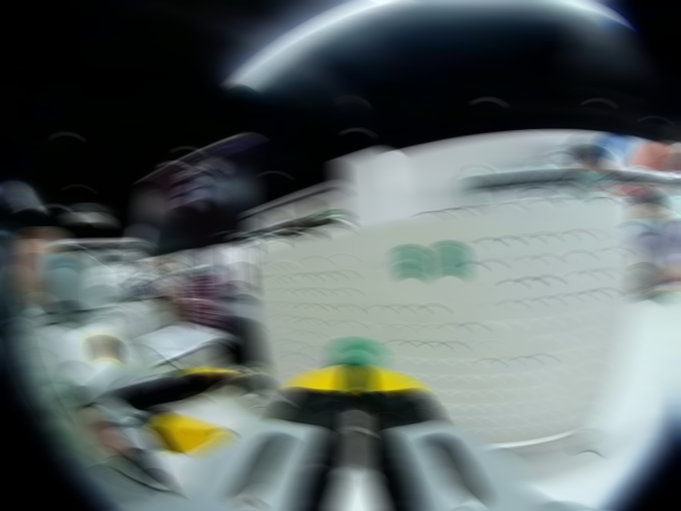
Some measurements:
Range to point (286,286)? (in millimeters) 404
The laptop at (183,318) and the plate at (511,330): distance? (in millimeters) 1035
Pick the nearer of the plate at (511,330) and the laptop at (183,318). plate
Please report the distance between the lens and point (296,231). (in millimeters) 4423
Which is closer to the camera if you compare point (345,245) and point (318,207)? point (345,245)
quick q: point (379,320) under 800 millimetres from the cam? yes
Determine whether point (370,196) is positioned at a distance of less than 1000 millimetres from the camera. no
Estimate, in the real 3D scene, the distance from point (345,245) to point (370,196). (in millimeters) 2601
